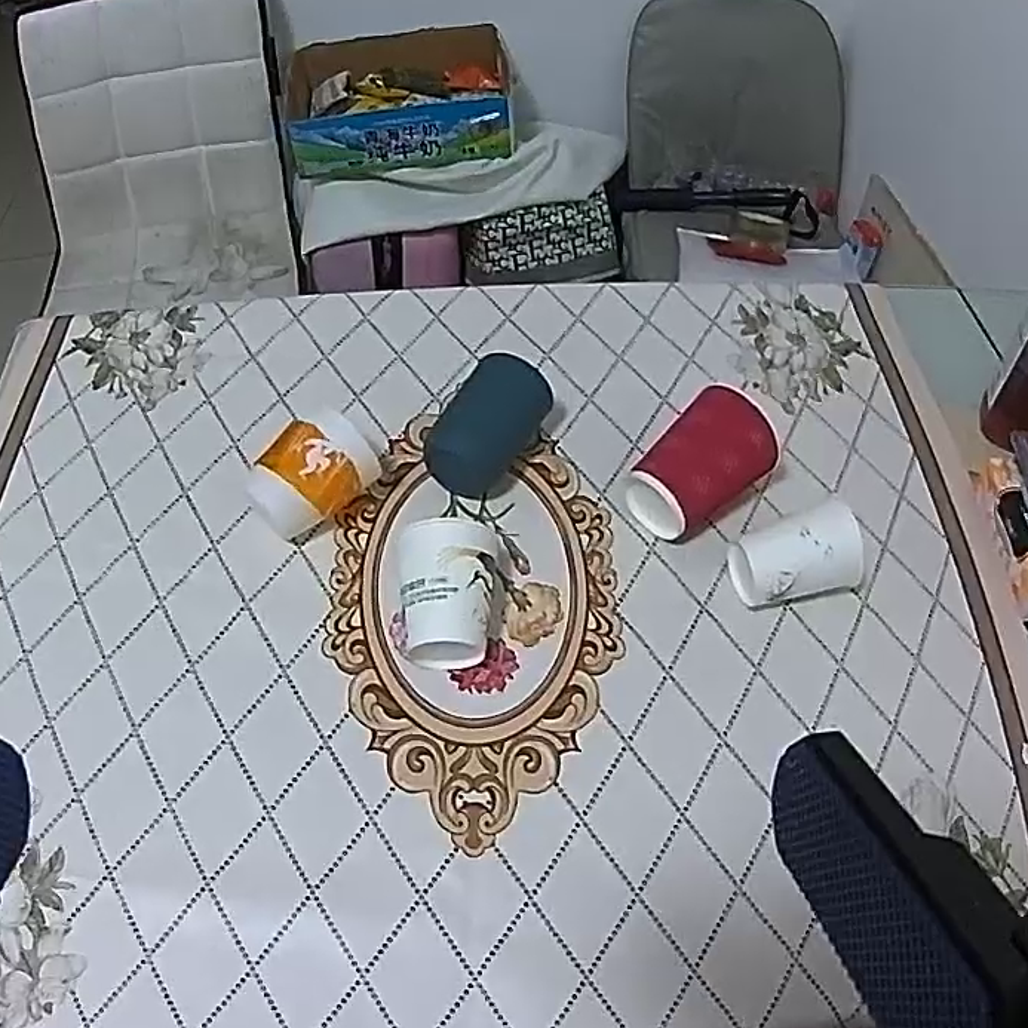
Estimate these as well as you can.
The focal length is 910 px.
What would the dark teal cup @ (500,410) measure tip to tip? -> 12 cm
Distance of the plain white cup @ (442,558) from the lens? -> 61 cm
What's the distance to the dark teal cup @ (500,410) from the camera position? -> 70 cm
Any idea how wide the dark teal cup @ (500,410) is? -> 7 cm
